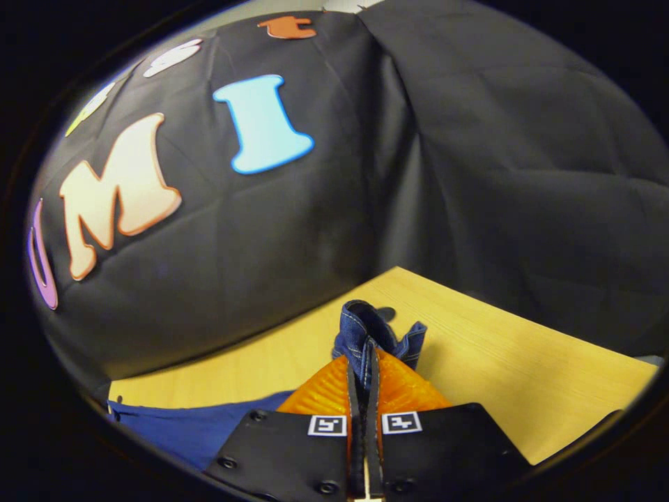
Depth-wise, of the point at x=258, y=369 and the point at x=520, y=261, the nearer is the point at x=258, y=369.
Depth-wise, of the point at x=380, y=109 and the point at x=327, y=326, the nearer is the point at x=327, y=326.
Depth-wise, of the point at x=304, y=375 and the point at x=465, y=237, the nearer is the point at x=304, y=375.
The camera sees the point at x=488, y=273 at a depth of 0.62 meters.
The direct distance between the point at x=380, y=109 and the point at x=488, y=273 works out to 0.72 meters.
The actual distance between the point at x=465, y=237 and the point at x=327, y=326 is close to 0.54 meters.
